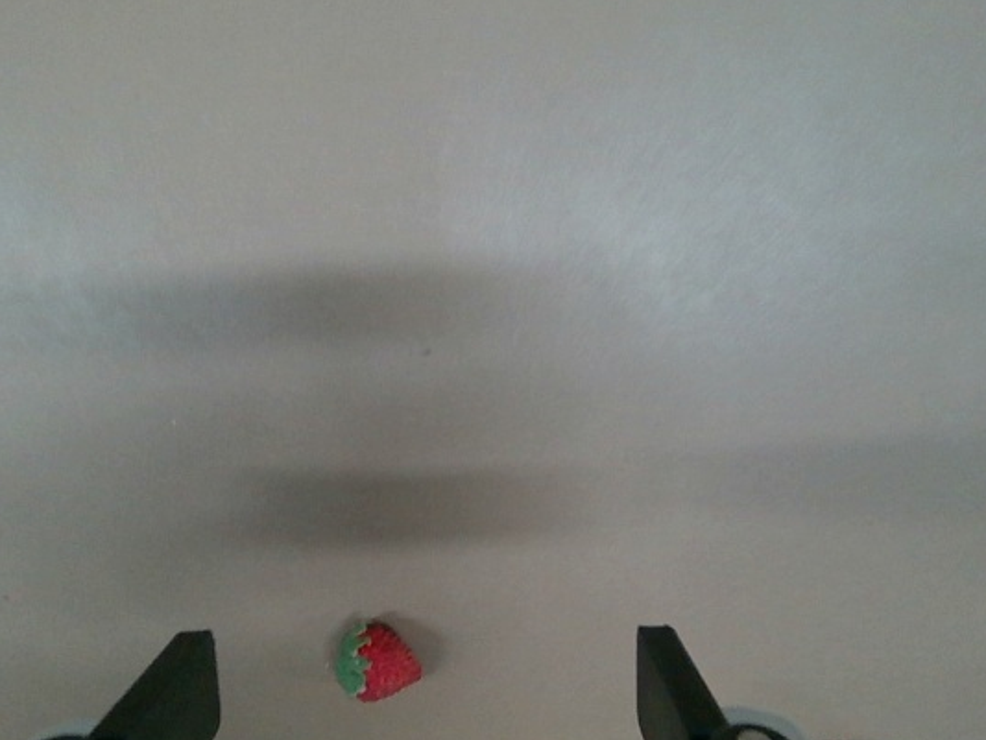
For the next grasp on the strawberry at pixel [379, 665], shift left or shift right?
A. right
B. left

B. left

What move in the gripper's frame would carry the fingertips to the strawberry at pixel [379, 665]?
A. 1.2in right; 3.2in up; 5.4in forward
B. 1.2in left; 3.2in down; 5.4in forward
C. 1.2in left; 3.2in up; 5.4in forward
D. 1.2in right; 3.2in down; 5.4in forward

B. 1.2in left; 3.2in down; 5.4in forward

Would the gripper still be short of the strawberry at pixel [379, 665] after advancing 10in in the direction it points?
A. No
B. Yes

A. No

